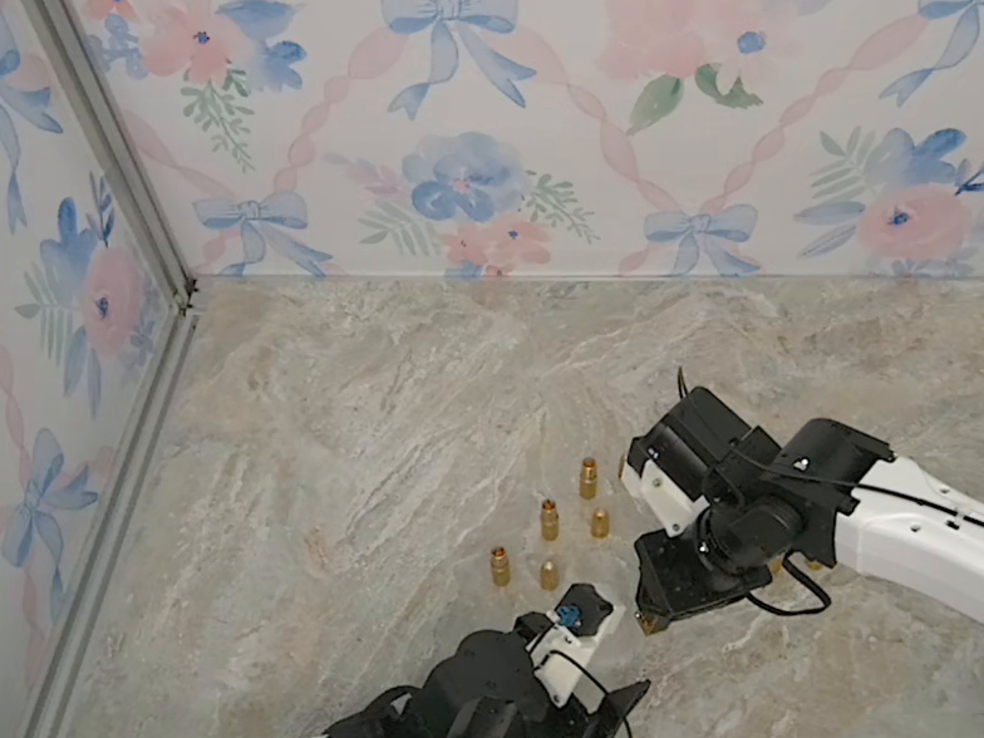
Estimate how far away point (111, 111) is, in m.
1.050
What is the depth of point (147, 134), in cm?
109.3
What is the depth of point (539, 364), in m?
1.151
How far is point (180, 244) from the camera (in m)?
1.221
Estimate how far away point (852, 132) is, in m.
1.101
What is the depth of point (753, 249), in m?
1.236
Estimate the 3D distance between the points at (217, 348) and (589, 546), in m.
0.539
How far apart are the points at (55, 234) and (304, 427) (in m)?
0.332
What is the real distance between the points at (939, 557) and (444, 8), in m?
0.751
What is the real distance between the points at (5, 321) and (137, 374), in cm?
29.1
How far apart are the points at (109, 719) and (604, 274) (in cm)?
76.7
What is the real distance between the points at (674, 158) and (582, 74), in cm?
15.6
